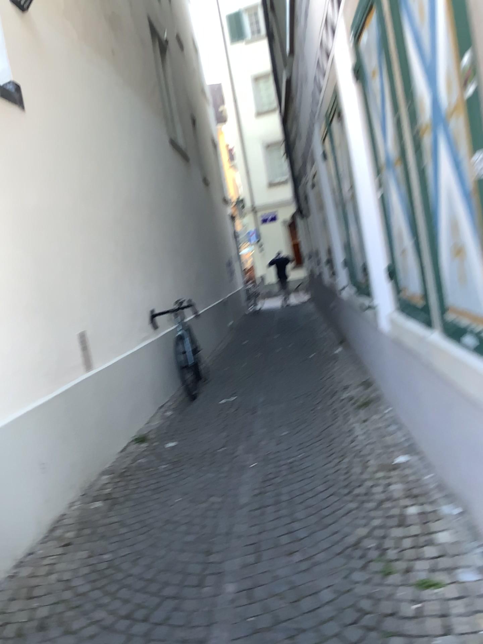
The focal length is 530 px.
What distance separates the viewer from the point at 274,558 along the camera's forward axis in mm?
2283

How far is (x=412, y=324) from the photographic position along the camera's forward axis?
257 cm

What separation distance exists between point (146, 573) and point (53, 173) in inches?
108

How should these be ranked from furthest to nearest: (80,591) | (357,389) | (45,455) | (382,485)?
1. (357,389)
2. (45,455)
3. (382,485)
4. (80,591)

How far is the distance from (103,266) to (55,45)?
177 cm

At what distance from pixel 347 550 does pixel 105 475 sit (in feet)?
6.24

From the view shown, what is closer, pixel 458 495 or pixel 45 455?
pixel 458 495

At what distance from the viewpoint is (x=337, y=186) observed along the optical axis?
4.52 m

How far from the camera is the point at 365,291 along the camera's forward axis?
13.5 feet

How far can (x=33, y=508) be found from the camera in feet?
9.05

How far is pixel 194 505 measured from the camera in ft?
9.71

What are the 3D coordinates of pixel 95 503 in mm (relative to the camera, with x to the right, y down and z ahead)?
(-846, 1101, 3127)

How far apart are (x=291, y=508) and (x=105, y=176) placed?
137 inches

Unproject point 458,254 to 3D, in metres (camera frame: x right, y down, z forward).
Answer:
(0.72, -0.20, 1.77)

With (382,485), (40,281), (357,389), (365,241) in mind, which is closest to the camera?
(382,485)

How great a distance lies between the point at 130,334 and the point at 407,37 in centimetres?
372

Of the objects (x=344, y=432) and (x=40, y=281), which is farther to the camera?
(x=344, y=432)

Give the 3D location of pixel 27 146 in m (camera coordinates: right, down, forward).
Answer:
(-1.38, -1.09, 3.46)

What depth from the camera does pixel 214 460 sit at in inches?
144

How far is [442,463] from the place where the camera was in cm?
253

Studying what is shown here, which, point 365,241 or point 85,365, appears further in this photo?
point 85,365

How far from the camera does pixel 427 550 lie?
206cm

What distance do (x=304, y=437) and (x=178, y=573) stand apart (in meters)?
1.65
